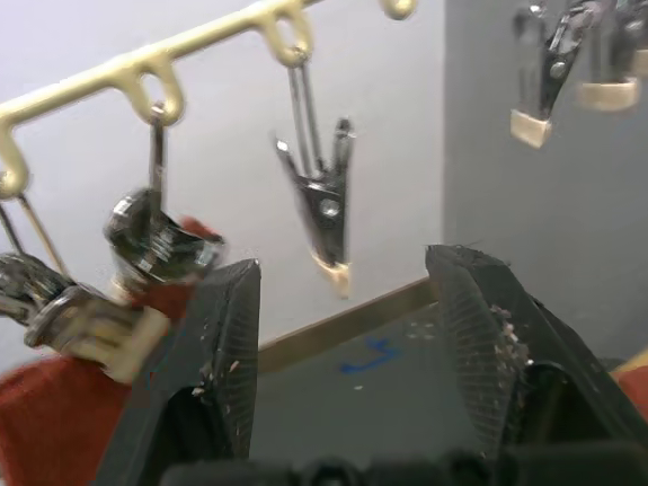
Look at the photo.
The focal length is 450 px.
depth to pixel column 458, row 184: 96.6 centimetres
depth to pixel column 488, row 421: 7.4 centimetres
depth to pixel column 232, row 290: 8.3 centimetres
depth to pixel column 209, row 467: 5.2 centimetres
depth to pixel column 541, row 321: 7.1 centimetres
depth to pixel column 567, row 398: 6.4 centimetres
